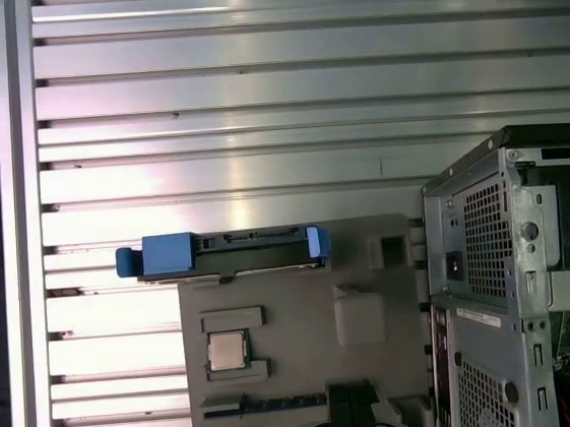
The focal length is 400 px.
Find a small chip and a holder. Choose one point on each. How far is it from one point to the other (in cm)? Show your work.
Small chip: pixel (228, 350), depth ≈ 35.6 cm
Holder: pixel (304, 346), depth ≈ 36.8 cm
Difference in the image plane ≈ 6.7 cm
Depth difference = 36.8 - 35.6 = 1.2 cm
Straight-line distance = √(difference in the image plane² + depth difference²) = √(6.7² + 1.2²) = 6.8 cm
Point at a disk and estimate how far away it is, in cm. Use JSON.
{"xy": [224, 253], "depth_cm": 22.3}
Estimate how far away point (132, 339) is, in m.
0.373
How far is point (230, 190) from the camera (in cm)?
38.1
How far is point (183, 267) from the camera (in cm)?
21.6
